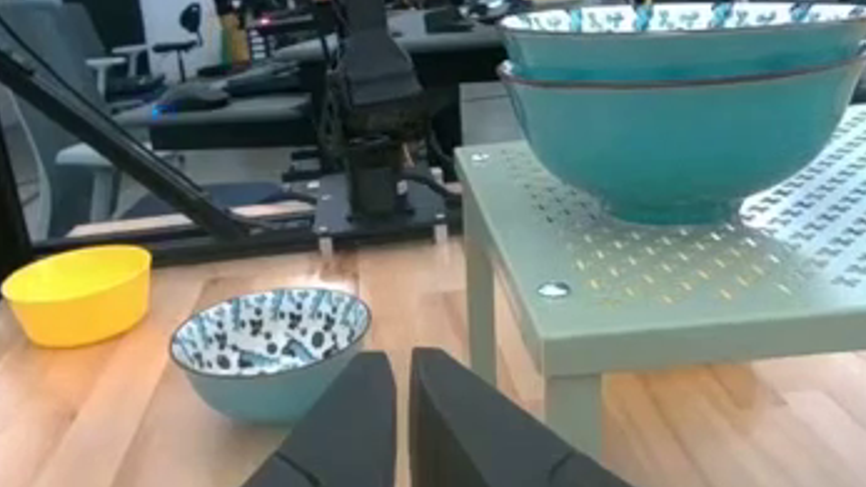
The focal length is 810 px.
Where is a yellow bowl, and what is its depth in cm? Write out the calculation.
Pixel: (96, 303)
Edge pixels: (14, 311), (148, 284)
Size in the image = sqrt((148 - 14)**2 + (311 - 284)**2) = 137 px
Real size ~ 10.3 cm
Distance = focal length * real size / size in the image = 810 * 10.3 / 137 = 60.9 cm
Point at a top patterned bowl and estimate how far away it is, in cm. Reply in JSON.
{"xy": [672, 41], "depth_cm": 22.7}
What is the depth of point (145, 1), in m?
5.82
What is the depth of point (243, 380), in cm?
42.8
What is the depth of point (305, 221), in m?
0.81
